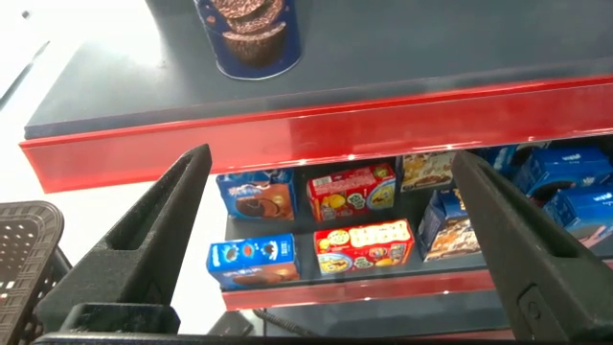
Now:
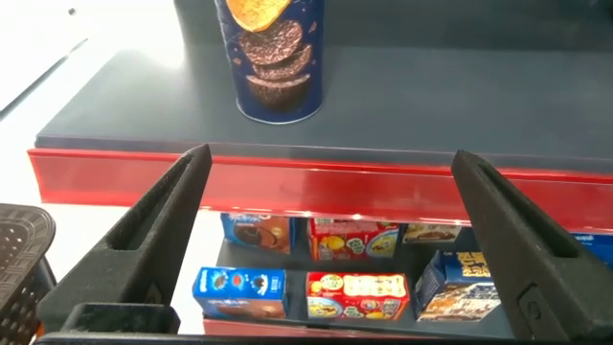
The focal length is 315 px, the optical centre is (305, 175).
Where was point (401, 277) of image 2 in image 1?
[404, 222]
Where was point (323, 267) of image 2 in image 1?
[328, 226]
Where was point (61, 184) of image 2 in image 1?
[59, 172]
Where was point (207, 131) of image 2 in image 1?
[193, 98]
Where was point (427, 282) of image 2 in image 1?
[429, 221]
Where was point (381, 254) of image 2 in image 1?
[382, 205]
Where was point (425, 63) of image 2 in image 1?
out of view
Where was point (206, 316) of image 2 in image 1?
[224, 290]
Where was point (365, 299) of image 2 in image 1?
[372, 248]
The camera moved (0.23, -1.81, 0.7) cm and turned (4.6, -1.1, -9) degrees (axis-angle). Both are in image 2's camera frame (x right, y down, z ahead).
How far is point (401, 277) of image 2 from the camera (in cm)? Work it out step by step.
Same point in image 1: (404, 222)
Lens distortion: small
With the camera's turn undone = (404, 222) rotated by (-4.6, 1.1, 9) degrees = (402, 264)
Parallax in y = 264 − 277 = -13 px
Pixels from centre = 264 − 175 = 89 px
Depth = (focal length × move down − pixels from centre × move ahead) ÷ parallax = (315 × (-1.81) − 89 × 0.7) ÷ (-13) = (-570.15 − 62.3) ÷ (-13) = -632.45 ÷ (-13) = 48.7 cm
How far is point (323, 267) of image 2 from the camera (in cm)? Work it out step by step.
Same point in image 1: (328, 226)
Lens distortion: small
With the camera's turn undone = (328, 226) rotated by (-4.6, 1.1, 9) degrees = (324, 256)
Parallax in y = 256 − 267 = -11 px
Pixels from centre = 256 − 175 = 81 px
Depth = (focal length × move down − pixels from centre × move ahead) ÷ parallax = (315 × (-1.81) − 81 × 0.7) ÷ (-11) = (-570.15 − 56.7) ÷ (-11) = -626.85 ÷ (-11) = 57.0 cm
